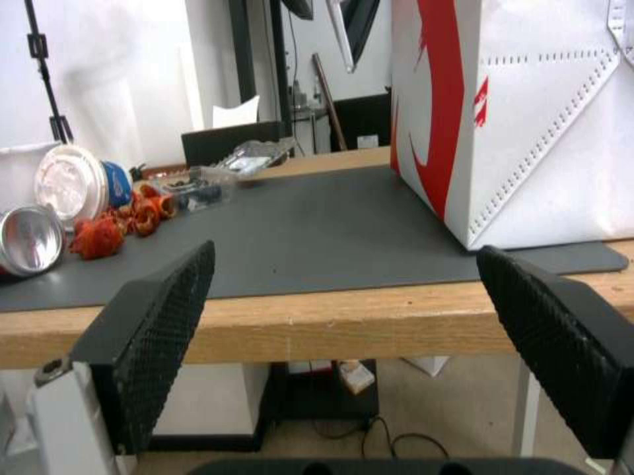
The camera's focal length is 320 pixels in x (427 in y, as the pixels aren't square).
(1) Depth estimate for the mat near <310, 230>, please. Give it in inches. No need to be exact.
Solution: 13 inches from the camera.
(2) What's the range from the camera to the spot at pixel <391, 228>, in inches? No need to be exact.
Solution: It's roughly 12 inches from the lens.
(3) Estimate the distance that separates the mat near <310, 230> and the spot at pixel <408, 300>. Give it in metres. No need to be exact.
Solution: Roughly 0.15 metres in a straight line.
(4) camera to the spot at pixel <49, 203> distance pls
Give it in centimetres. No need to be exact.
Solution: Roughly 43 centimetres.
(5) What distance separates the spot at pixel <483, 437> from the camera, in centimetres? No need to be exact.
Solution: 109 centimetres or so.
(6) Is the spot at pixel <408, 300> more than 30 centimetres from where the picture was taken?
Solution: No
